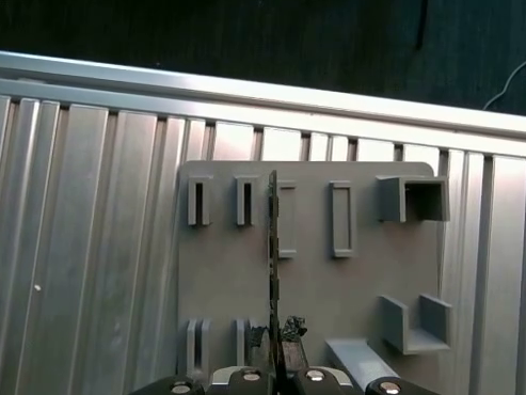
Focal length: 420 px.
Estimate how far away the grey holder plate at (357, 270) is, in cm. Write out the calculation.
Real span ~ 20.6 cm
Edges: (179, 272), (436, 273)
Span in the image = sqrt((436 - 179)**2 + (273 - 272)**2) = 257 px
Distance from the camera = focal length * real span / span in the image = 420 * 20.6 / 257 = 33.7 cm
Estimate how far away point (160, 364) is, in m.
0.328
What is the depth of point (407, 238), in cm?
34.1
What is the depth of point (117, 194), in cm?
33.6
